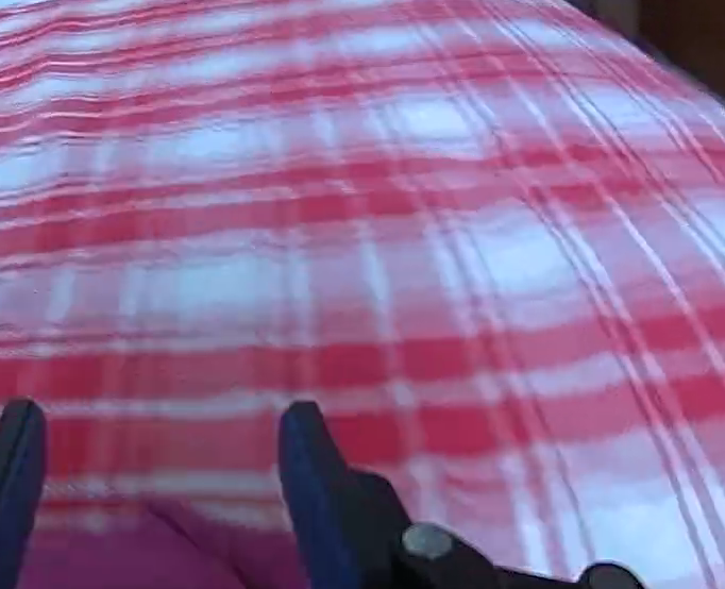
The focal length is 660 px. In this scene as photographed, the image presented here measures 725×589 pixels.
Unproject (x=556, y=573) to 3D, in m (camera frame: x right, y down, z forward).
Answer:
(0.078, 0.100, 0.219)

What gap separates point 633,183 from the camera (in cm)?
41.3

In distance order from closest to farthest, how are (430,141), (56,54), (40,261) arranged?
(40,261) → (430,141) → (56,54)

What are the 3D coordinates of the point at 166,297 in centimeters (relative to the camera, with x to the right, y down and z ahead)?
(-10.2, 0.2, 32.9)

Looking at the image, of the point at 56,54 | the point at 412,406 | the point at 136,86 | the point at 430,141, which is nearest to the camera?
the point at 412,406

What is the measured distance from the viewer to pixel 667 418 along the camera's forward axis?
270mm

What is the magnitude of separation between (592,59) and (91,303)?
0.506m

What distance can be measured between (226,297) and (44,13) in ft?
2.440

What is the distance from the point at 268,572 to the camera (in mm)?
208

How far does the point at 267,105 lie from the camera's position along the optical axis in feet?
1.654

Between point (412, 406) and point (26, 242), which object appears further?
point (26, 242)

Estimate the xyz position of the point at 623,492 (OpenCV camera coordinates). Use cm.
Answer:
(11.1, 7.9, 24.3)

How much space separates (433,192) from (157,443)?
0.232 meters

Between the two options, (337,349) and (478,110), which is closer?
(337,349)

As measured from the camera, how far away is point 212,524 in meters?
0.225

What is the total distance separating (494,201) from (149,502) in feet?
0.880

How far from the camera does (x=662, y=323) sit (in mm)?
315

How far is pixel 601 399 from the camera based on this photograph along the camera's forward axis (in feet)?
0.919

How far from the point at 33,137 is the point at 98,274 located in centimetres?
21.9

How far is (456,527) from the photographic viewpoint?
234mm

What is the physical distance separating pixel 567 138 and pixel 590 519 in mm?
299

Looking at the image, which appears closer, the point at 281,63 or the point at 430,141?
the point at 430,141

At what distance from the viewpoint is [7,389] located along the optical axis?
0.271m
